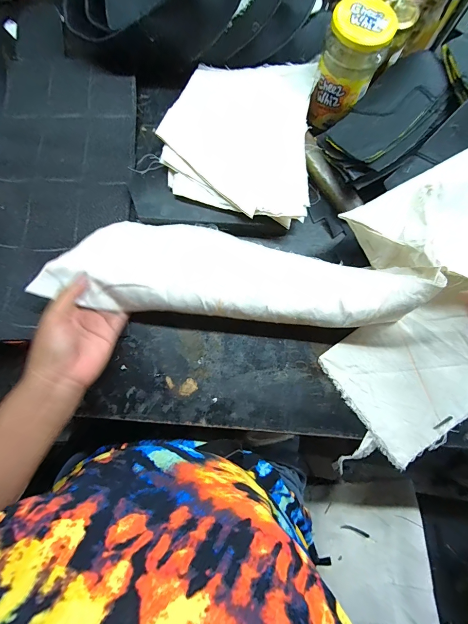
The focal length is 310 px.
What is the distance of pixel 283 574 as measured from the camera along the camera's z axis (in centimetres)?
20.1

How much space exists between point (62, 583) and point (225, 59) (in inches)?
22.40

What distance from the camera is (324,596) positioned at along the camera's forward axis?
8.23 inches

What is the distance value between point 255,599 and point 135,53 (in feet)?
1.968

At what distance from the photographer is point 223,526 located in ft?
0.732

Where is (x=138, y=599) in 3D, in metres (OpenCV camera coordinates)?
(-0.055, 0.166, 0.180)

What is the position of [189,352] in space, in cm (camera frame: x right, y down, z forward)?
(-5.6, 5.0, 38.7)

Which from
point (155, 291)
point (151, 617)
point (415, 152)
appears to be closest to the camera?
point (151, 617)

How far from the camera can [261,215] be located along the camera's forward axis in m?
0.393

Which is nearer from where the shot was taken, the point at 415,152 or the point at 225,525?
the point at 225,525

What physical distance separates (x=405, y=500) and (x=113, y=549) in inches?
21.14

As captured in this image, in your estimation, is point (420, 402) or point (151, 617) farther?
point (420, 402)

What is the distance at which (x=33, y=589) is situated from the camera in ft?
0.566

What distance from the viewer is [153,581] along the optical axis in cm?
19.0

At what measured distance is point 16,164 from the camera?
42.9cm

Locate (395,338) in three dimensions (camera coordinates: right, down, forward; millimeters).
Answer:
(206, 34, 398)

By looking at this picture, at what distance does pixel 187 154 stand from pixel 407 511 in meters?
0.672

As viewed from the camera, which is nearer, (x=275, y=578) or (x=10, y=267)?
(x=275, y=578)

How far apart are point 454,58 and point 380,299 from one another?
0.305 metres

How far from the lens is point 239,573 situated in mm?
196

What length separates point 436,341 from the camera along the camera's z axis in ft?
1.301

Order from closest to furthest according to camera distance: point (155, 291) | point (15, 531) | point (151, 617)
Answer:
point (151, 617) < point (15, 531) < point (155, 291)

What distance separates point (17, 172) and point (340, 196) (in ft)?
1.439
